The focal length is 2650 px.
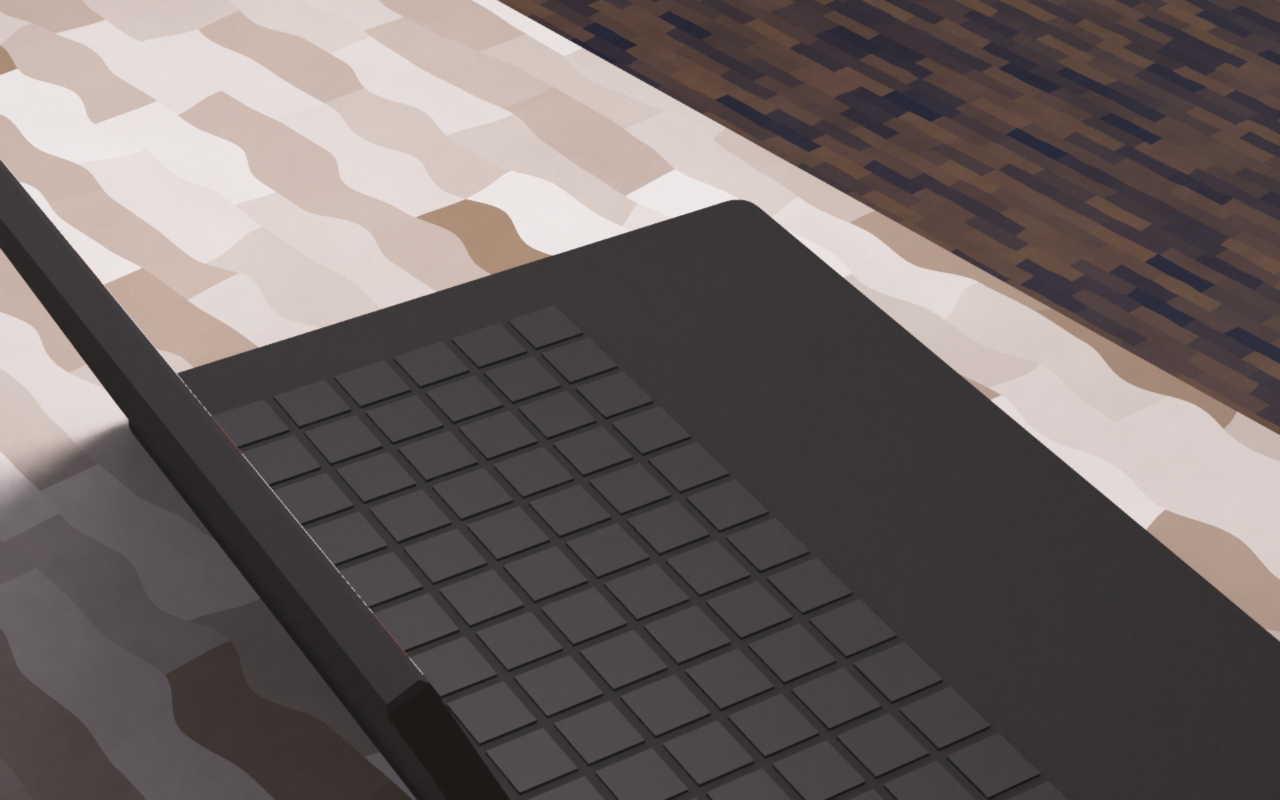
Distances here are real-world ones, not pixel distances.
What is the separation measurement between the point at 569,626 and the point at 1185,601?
16.1 cm

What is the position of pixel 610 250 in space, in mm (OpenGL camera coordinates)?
(-9, 46, -810)

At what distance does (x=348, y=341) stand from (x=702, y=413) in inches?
4.17

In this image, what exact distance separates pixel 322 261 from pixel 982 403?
0.692ft

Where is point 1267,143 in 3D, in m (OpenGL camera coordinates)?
(0.653, 0.267, -2.758)

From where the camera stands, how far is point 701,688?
654mm

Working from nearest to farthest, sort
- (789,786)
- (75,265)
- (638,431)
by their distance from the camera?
(75,265), (789,786), (638,431)

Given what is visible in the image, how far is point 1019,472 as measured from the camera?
73.0 cm

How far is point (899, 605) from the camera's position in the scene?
0.68 meters

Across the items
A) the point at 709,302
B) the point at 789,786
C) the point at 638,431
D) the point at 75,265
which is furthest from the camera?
the point at 709,302

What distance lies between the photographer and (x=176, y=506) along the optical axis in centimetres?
72.2

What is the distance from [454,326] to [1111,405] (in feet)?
0.64

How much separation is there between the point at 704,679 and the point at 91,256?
270mm

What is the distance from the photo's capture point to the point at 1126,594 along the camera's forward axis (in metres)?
0.69

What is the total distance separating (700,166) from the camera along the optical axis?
2.869ft

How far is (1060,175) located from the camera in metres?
2.69

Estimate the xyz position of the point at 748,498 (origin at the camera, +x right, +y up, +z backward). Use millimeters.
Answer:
(29, -27, -714)

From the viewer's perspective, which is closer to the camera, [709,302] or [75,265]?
[75,265]

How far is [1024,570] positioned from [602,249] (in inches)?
7.24

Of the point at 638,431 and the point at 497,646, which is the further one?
the point at 638,431

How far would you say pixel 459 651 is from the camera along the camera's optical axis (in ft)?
2.17

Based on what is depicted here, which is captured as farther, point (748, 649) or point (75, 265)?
point (748, 649)

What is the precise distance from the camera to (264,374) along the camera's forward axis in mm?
752
